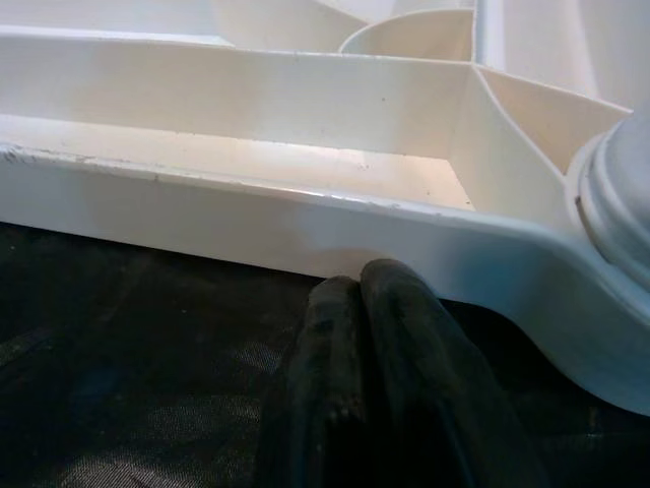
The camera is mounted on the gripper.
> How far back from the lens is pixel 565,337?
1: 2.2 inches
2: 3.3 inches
2: 3.3 inches
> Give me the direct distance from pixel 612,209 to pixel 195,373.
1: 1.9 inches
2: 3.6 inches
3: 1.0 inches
2: 3.6 inches
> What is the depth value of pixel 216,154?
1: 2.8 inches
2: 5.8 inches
2: 5.8 inches
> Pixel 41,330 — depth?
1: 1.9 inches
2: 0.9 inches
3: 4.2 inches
3: 4.2 inches
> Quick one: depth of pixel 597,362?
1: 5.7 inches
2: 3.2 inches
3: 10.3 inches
2: 3.2 inches
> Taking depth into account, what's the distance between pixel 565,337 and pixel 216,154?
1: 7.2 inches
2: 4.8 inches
2: 4.8 inches
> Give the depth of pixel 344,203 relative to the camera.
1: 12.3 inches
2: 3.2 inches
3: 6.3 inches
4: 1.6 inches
2: 3.2 inches
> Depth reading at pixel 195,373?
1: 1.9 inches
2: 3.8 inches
2: 3.8 inches
